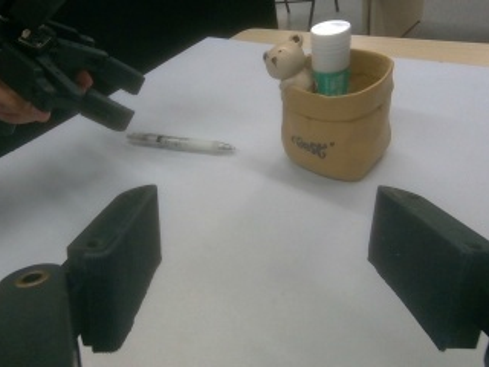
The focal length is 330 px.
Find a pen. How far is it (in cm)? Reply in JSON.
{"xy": [187, 144], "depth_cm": 34.7}
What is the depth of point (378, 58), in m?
0.236
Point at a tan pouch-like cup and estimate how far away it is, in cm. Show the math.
Location: (335, 126)
Edges: (284, 112), (388, 116)
Span in the image = √((388 - 284)² + (116 - 112)²) = 104 px
True span ≈ 7.3 cm
Depth = focal length × true span / span in the image = 330 × 7.3 / 104 = 23.2 cm
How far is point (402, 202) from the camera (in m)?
0.086
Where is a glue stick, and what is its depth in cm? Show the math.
Location: (330, 32)
Edges: (312, 58), (349, 58)
Span in the image = 349 - 312 = 37 px
True span ≈ 2.4 cm
Depth = focal length × true span / span in the image = 330 × 2.4 / 37 = 21.4 cm
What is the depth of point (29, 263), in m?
0.279
